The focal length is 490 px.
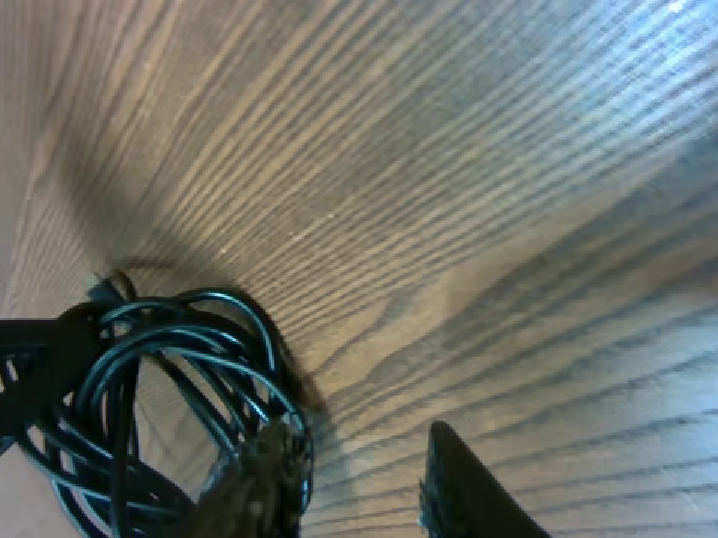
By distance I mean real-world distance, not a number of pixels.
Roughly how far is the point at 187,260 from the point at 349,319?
0.09 m

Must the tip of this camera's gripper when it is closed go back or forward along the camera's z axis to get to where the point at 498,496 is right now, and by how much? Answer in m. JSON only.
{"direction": "back", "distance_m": 0.031}

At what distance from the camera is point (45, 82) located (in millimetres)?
233

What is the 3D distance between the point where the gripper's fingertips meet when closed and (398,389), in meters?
0.07

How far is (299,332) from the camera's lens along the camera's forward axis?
0.18 metres

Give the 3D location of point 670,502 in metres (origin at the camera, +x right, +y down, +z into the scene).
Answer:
(0.075, 0.056, 0.114)

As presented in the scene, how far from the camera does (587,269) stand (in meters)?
0.10

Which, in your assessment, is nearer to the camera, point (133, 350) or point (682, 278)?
point (682, 278)

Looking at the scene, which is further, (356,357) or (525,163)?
(356,357)

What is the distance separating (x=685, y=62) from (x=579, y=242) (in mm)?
39

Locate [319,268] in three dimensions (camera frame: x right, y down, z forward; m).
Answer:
(-0.013, 0.000, 0.160)

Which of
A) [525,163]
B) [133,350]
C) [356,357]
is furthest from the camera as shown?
[133,350]

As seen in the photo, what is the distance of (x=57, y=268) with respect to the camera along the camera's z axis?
326 millimetres

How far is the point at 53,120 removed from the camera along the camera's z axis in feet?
0.80

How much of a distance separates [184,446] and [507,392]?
0.24 meters

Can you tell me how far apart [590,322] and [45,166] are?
0.29 meters

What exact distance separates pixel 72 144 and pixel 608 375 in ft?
0.83

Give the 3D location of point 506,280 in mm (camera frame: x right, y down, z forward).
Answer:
(36, 3, 118)

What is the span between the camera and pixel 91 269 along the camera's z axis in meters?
0.29

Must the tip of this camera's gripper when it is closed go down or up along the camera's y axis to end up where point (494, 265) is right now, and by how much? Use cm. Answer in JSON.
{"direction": "up", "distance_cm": 3.5}

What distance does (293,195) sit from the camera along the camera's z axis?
15.4cm

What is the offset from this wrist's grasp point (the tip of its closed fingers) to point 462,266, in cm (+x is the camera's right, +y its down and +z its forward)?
(2.5, -3.5, 3.0)

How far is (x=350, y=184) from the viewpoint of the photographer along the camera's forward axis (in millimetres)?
138

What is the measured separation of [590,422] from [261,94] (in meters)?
0.13

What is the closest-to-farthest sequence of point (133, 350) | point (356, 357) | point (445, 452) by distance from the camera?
point (445, 452), point (356, 357), point (133, 350)

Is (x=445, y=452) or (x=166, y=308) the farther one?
(x=166, y=308)

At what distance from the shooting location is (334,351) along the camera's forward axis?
173mm
